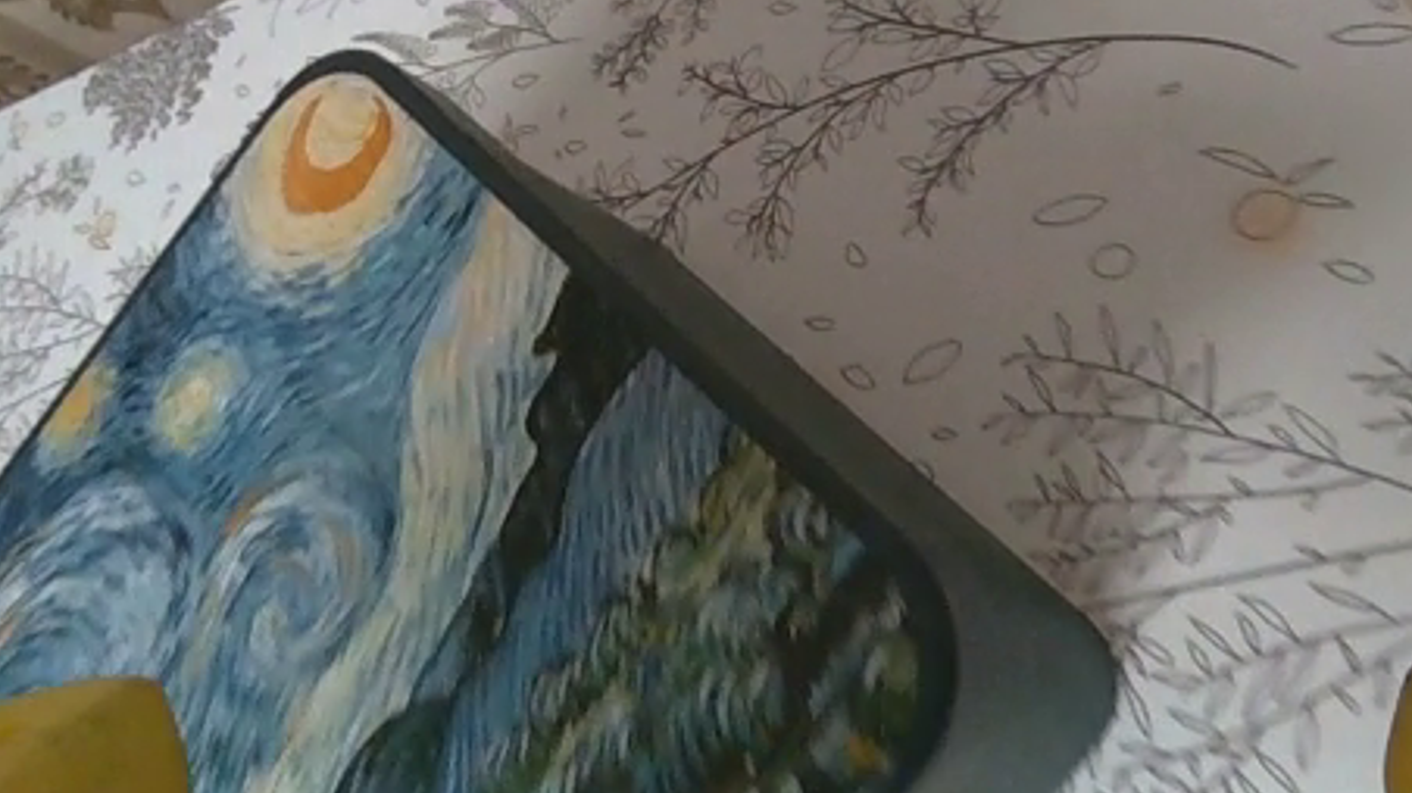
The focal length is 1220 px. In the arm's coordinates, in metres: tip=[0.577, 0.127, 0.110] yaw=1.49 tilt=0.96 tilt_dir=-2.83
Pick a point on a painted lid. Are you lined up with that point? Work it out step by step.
Painted lid: at (482, 607)
Spot straight below the gripper: (870, 733)
Error right in the image ≈ -0.042 m
Error up in the image ≈ 0.014 m
Image right, in the arm's axes = (cos(yaw), sin(yaw)) = (cos(1.49), sin(1.49)) = (0.081, 0.997)
Image up, in the arm's axes = (-sin(yaw), cos(yaw)) = (-0.997, 0.081)
Move = error right * image right + error up * image up = -0.042 * (0.081, 0.997) + 0.014 * (-0.997, 0.081) = (-0.017, -0.041) m
Target = tip + move = (0.577, 0.127) + (-0.017, -0.041) = (0.560, 0.086) m
Distance to move = sqrt((-0.017)^2 + (-0.041)^2) = 0.044 m
Lined up (within 0.02 m)? 0.044 >= 0.02, so no
